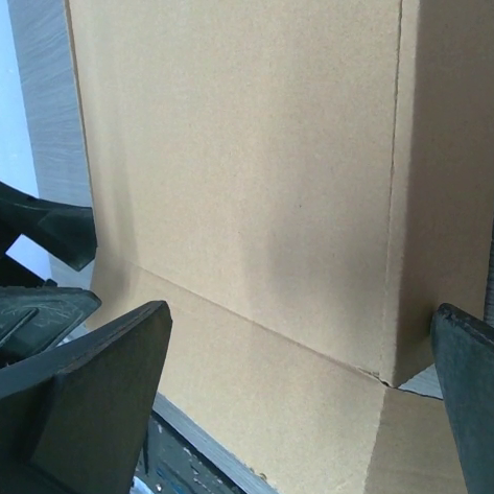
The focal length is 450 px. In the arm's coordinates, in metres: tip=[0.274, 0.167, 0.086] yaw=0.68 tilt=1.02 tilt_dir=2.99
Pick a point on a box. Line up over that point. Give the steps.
Box: pixel (293, 120)
Going straight down, the gripper lands at: (320, 304)
Offset right in the picture ≈ -0.009 m
Offset up in the picture ≈ 0.062 m
Picture right, in the arm's axes = (cos(yaw), sin(yaw)) = (cos(0.68), sin(0.68)) = (0.778, 0.629)
Picture up, in the arm's axes = (-sin(yaw), cos(yaw)) = (-0.629, 0.778)
Move = offset right × picture right + offset up × picture up = -0.009 × (0.778, 0.629) + 0.062 × (-0.629, 0.778) = (-0.046, 0.043) m
Target = tip + move = (0.274, 0.167) + (-0.046, 0.043) = (0.228, 0.210) m
Length of the move = √((-0.046)² + 0.043²) = 0.063 m
Lined up already (within 0.02 m)? 0.063 ≥ 0.02, so no
